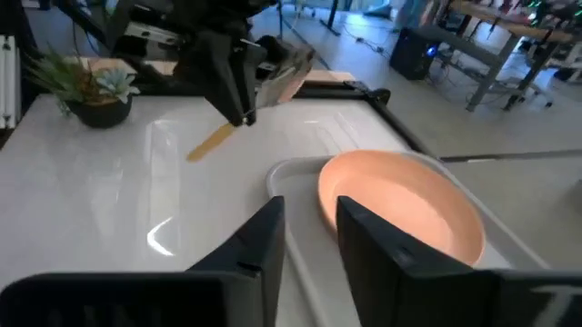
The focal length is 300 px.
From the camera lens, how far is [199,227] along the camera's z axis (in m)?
0.386

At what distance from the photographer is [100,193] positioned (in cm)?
40.1

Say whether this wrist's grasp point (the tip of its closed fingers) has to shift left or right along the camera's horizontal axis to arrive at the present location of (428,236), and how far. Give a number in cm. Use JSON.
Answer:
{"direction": "right", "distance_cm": 19.5}

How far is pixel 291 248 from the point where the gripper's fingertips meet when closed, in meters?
0.282

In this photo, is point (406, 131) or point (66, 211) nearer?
point (66, 211)

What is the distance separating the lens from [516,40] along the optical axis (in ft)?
8.954

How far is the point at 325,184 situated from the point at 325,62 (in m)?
3.275

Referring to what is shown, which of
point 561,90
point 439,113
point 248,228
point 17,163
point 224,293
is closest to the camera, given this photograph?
point 224,293

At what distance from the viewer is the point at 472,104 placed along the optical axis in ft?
10.111

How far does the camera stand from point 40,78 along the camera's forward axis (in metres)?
0.448

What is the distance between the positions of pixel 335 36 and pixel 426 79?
152.8 cm

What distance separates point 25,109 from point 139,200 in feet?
1.040

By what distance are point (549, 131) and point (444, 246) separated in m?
3.594

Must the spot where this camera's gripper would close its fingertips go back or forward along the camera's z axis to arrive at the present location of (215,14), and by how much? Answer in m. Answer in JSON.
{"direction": "forward", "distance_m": 0.143}

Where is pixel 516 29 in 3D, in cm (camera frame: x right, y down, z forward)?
(209.4, -122.1, 269.0)

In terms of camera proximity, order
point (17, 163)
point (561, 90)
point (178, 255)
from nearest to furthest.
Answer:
1. point (178, 255)
2. point (17, 163)
3. point (561, 90)

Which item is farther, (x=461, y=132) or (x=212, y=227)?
(x=461, y=132)

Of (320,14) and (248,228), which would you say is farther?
(320,14)

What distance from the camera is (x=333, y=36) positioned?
4.374 metres

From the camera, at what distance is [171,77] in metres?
0.656

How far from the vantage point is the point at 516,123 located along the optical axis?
3.023 meters

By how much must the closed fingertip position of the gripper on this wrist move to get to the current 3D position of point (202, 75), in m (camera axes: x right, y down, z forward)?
(-0.085, -0.092, 0.143)

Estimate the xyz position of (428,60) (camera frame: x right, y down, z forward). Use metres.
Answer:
(1.654, -1.210, 3.491)

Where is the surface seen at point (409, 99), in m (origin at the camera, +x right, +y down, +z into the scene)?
(1.234, -0.644, 3.031)

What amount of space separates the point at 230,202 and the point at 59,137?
30.7cm

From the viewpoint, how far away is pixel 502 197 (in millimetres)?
1989

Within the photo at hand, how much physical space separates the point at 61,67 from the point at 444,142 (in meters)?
2.585
